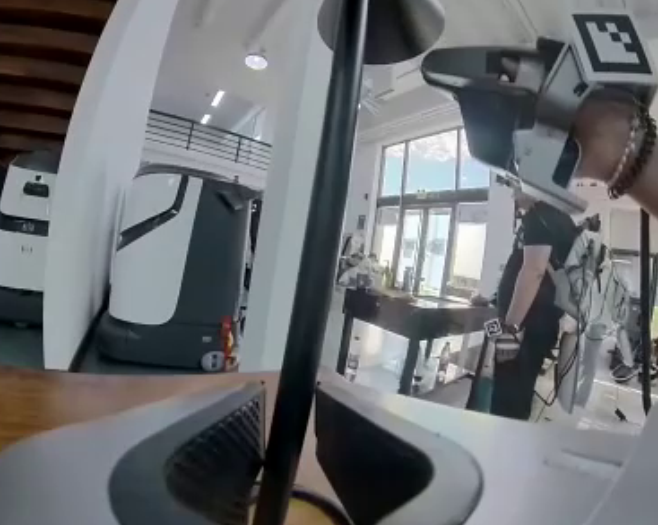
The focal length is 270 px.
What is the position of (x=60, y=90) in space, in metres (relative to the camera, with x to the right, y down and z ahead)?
(-2.046, -1.364, 1.252)

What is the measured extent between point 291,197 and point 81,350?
4.205ft

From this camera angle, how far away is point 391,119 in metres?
6.51

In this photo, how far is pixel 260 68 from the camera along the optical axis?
515.8 centimetres

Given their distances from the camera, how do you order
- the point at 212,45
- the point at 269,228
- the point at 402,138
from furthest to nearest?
the point at 402,138 → the point at 212,45 → the point at 269,228

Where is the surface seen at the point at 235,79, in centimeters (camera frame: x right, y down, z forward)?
(-226.7, -472.3, 582.2)

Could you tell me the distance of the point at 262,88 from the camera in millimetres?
5944

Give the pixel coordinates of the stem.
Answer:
[314,249]

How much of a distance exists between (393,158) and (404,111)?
1.40 metres

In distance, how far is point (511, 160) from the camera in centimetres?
22.3

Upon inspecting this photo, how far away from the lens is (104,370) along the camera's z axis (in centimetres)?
98.5

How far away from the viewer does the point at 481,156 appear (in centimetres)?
24.8

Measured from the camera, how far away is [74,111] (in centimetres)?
65.3

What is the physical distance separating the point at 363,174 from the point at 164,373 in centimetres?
712.9

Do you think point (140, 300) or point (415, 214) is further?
point (415, 214)

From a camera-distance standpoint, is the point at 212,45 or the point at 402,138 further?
the point at 402,138

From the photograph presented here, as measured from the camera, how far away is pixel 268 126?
6.39 meters

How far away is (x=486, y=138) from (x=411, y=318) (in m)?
1.03
